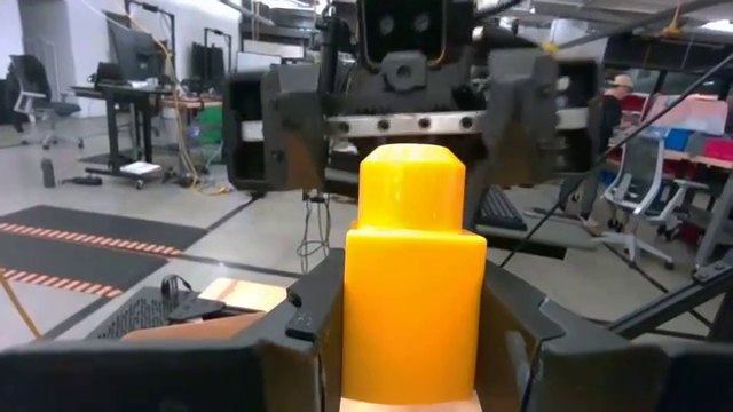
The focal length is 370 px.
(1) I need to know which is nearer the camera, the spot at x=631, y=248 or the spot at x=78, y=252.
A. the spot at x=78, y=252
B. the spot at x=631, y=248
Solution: A
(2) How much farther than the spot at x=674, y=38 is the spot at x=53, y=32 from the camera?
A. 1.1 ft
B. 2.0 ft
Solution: B
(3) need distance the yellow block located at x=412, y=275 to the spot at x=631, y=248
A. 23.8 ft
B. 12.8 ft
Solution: B
